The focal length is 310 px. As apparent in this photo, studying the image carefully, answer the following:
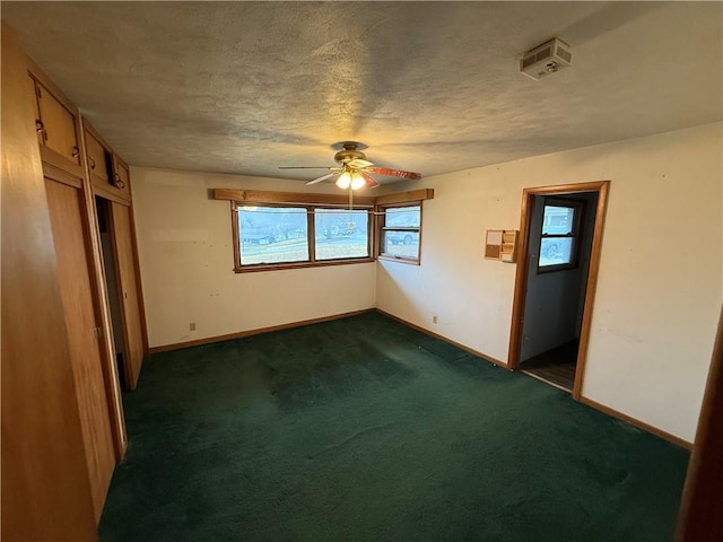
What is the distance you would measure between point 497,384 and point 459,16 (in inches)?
122

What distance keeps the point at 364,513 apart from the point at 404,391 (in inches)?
52.7

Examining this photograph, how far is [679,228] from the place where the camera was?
2227 mm

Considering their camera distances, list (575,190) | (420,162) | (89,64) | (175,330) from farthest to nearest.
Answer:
(175,330) > (420,162) > (575,190) > (89,64)

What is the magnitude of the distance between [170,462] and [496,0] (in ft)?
9.85

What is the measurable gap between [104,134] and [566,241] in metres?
4.81

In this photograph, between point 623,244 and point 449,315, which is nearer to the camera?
point 623,244

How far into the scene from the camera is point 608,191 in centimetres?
257

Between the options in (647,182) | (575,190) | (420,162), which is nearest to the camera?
(647,182)

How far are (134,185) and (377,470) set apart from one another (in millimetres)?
3814

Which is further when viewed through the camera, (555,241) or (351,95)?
(555,241)

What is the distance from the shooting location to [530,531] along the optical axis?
5.49ft

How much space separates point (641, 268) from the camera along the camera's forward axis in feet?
7.98

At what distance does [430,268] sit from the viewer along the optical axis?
4.39 meters

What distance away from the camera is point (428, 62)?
4.33ft

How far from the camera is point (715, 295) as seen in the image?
212 cm

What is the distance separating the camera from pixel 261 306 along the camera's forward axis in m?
4.50

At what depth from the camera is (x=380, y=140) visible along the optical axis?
245 centimetres

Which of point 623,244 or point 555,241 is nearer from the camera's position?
point 623,244

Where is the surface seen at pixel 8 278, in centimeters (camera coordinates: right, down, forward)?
(-99, 2, 87)

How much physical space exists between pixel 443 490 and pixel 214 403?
80.9 inches

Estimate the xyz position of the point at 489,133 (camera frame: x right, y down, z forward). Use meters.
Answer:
(0.95, -1.01, 2.29)

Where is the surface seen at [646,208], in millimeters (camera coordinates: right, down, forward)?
(2179, -479, 2371)
